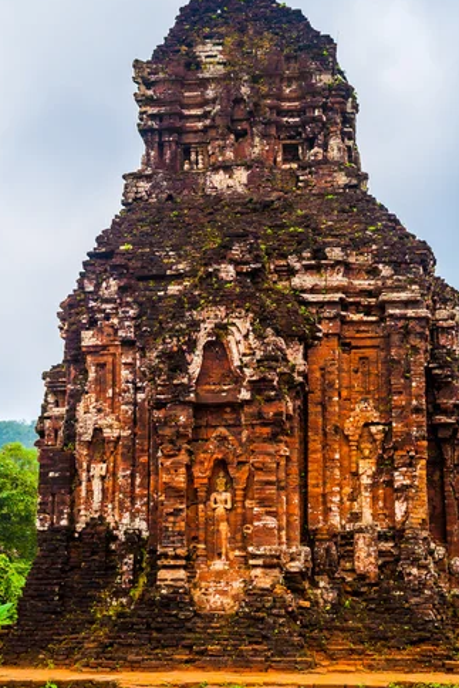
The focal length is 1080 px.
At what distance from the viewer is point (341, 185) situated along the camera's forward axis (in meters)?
22.6

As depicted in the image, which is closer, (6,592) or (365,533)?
(365,533)

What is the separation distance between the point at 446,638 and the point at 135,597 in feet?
17.5

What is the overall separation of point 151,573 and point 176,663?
2.28 m

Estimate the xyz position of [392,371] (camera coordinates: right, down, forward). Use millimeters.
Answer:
(3073, 521, 20314)

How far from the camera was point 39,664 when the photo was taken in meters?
18.5

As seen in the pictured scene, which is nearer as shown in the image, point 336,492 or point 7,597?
point 336,492

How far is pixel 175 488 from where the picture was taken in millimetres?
18423

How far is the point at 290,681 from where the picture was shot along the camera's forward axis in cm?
1541

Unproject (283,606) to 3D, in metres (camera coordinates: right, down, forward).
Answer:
(0.88, 4.25, 17.53)

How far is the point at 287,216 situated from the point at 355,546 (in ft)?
22.2

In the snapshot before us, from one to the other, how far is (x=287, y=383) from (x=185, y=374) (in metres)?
1.80

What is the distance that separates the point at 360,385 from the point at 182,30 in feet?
31.9

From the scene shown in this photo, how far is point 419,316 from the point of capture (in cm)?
2043

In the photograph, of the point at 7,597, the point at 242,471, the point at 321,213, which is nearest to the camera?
the point at 242,471

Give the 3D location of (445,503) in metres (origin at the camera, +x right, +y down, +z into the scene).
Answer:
(4.30, 3.18, 21.50)

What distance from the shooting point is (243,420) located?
18556mm

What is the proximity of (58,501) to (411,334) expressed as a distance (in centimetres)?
738

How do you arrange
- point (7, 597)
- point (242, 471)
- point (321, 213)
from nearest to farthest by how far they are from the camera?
point (242, 471) → point (321, 213) → point (7, 597)

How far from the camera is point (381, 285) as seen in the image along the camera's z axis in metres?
20.8

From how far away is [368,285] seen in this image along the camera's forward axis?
2088 cm

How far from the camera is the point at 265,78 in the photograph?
2420 centimetres

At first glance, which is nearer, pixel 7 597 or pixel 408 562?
pixel 408 562
